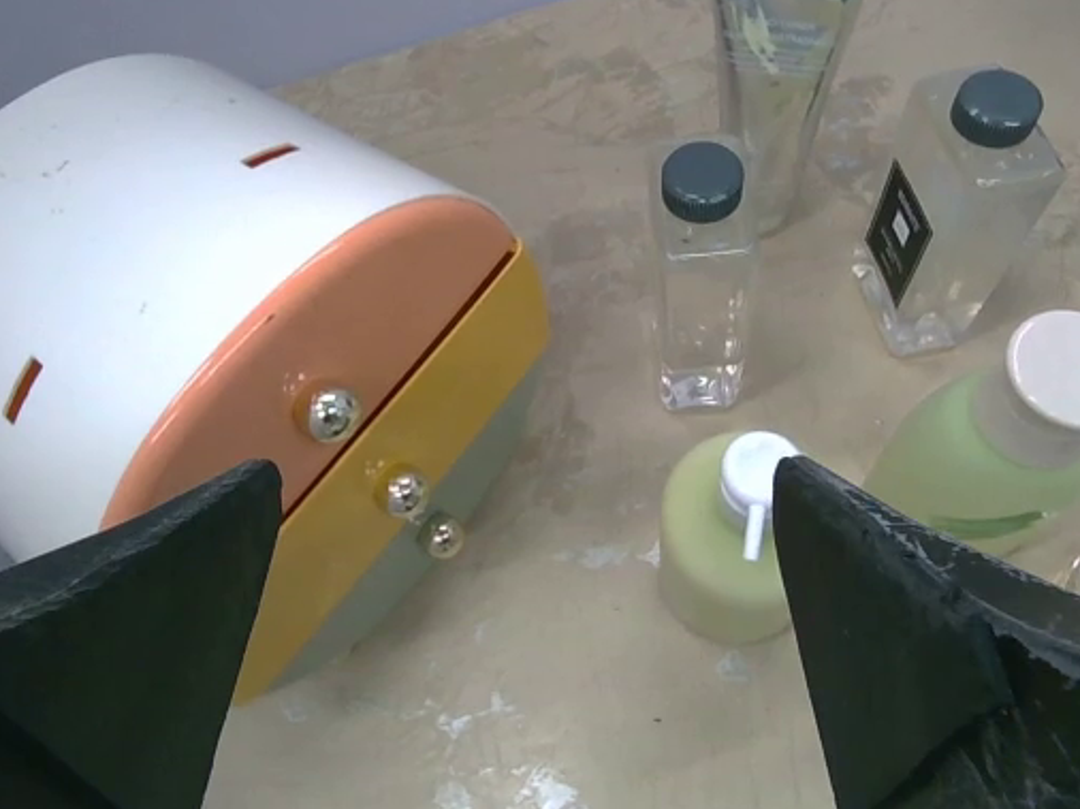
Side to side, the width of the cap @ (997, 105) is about 36 millimeters.
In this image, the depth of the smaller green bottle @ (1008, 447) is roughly 321 millimeters.
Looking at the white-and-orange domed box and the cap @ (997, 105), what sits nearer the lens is the white-and-orange domed box.
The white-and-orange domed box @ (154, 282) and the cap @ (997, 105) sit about 344 millimeters from each other.
